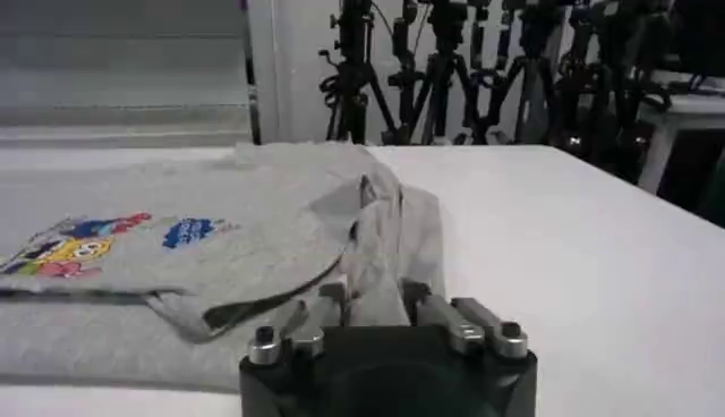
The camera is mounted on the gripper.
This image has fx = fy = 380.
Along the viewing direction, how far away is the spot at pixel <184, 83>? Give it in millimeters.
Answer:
I'd estimate 960 millimeters.
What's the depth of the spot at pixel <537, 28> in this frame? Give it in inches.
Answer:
It's roughly 40.8 inches from the lens.
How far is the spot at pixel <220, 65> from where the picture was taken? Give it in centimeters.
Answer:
It's roughly 99.9 centimeters from the lens.
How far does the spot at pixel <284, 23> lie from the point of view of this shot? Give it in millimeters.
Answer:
Its depth is about 1295 millimeters.
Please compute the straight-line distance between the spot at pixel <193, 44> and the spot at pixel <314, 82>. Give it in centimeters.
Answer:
approx 41.9 centimeters
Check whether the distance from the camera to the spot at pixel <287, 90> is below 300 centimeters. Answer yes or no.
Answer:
Yes.
